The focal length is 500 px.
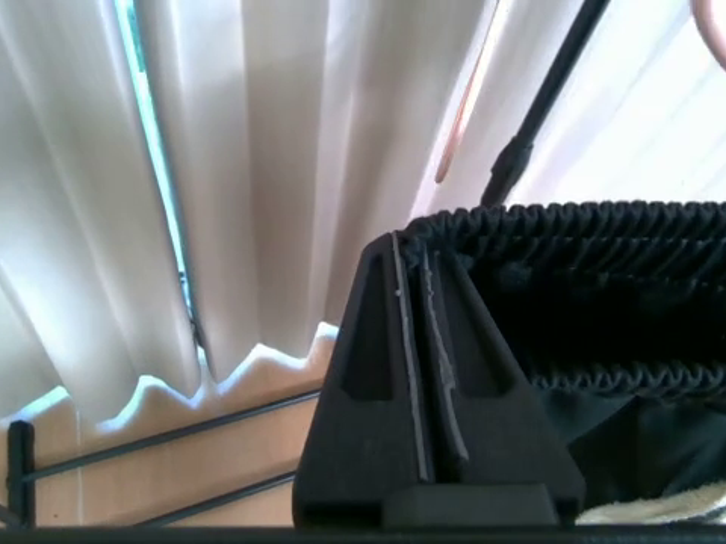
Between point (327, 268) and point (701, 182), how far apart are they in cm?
95.3

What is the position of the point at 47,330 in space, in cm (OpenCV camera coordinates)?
(-53.2, 9.8, 83.6)

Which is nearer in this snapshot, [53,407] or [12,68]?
[12,68]

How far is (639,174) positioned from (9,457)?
57.65 inches

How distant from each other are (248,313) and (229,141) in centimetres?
47.4

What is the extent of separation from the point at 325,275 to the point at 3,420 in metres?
0.756

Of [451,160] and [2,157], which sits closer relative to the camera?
[2,157]

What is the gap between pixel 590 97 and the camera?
83.1 cm

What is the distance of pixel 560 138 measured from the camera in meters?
0.894

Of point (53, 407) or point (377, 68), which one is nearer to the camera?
point (377, 68)

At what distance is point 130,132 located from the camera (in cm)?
60.6

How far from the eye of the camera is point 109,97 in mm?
566

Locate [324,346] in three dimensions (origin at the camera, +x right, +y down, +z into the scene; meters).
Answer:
(-0.100, 0.195, 1.291)

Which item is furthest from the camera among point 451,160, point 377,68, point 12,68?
point 451,160

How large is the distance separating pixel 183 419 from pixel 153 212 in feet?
2.000

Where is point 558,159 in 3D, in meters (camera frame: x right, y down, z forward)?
(0.381, -0.219, 0.954)

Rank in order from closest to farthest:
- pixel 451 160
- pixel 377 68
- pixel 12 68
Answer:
pixel 12 68, pixel 377 68, pixel 451 160

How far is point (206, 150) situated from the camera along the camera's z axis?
2.188ft

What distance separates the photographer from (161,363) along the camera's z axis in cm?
108.7

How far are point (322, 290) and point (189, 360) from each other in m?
0.319

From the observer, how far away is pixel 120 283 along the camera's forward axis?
2.896 feet

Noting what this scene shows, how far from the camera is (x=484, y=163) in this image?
2.949ft

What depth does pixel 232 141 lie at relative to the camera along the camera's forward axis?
2.309ft
